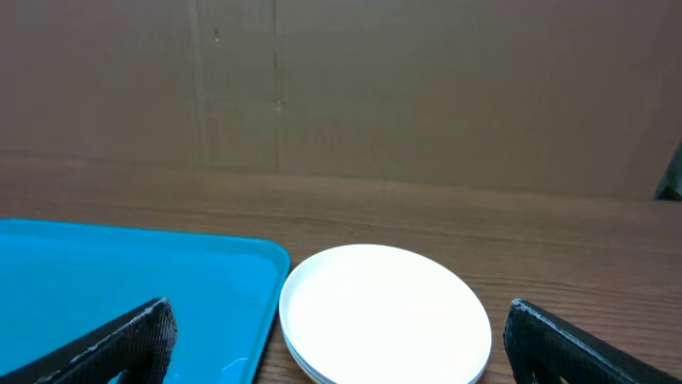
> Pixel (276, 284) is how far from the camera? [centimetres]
37.1 cm, roughly.
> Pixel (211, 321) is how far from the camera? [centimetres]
32.5 cm, roughly.
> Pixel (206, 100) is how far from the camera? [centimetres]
62.6 cm, roughly.
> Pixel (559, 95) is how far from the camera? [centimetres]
55.9 cm, roughly.
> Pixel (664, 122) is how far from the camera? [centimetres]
55.7 cm, roughly.
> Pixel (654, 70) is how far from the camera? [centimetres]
52.9 cm, roughly.
